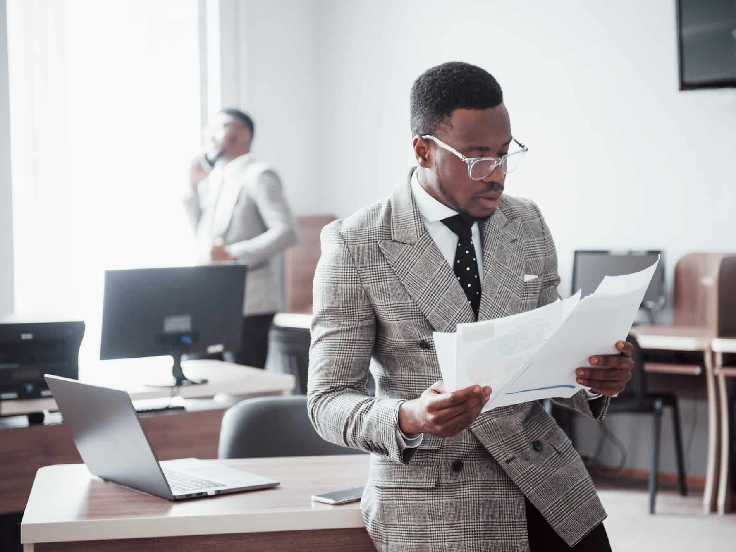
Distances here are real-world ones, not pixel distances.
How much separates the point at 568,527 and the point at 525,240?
0.52 metres

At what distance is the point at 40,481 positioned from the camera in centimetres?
174

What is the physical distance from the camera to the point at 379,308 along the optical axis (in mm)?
1513

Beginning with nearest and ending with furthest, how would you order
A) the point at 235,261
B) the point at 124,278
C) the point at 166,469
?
the point at 166,469 → the point at 124,278 → the point at 235,261

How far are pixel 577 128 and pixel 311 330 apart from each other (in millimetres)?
3779

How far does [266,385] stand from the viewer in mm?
3085

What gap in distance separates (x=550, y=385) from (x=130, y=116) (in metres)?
4.07

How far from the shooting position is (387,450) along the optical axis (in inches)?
55.3

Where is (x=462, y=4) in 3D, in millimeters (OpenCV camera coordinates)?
(584, -1680, 5392)

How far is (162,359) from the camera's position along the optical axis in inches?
142

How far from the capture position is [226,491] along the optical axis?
1645 mm

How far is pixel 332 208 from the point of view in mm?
6101

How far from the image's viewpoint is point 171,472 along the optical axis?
5.82ft

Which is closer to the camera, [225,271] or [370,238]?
[370,238]

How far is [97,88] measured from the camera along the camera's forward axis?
4.76m

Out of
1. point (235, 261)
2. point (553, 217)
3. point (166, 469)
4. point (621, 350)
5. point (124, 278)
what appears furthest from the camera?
point (553, 217)

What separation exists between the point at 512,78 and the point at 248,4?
176 centimetres

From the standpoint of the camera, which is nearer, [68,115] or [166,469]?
[166,469]

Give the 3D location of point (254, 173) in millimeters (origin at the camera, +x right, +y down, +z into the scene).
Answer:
(-533, -485, 4120)

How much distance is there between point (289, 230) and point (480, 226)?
98.9 inches

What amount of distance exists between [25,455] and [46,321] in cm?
42

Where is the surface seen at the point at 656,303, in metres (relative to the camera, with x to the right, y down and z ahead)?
(1.50, 0.14, 4.52)

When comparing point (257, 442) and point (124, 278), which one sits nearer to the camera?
point (257, 442)
